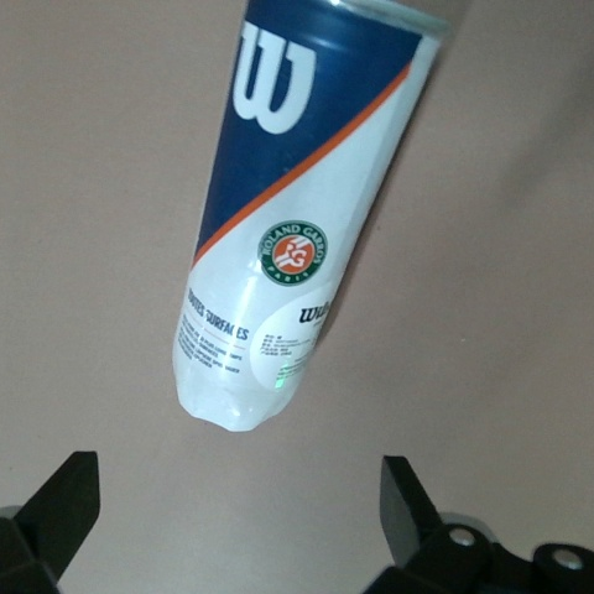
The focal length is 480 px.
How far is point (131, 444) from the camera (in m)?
0.390
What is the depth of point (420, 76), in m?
0.171
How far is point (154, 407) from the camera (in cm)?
36.2
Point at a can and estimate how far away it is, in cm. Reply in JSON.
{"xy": [329, 77], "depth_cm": 15.9}
